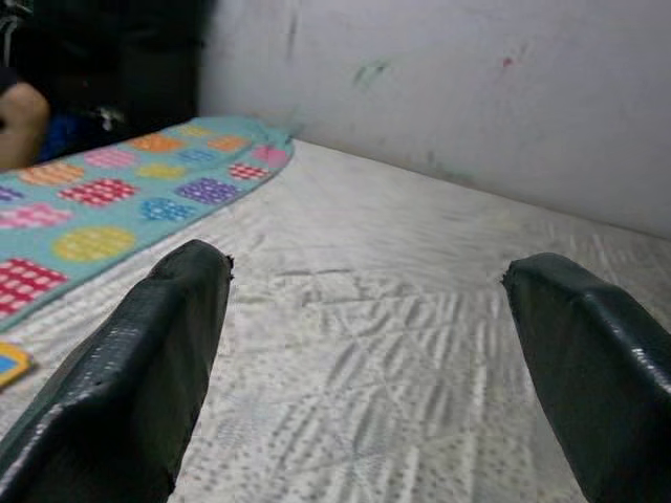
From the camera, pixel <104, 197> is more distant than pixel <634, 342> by 94 cm.
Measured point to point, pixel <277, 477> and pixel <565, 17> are 140 cm apart.
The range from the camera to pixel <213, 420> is 54 cm.
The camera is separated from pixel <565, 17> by 123 cm.
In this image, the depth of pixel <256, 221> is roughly 102 cm.
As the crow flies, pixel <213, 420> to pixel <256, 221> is 56 cm.
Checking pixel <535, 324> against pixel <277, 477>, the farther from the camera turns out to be pixel <277, 477>.
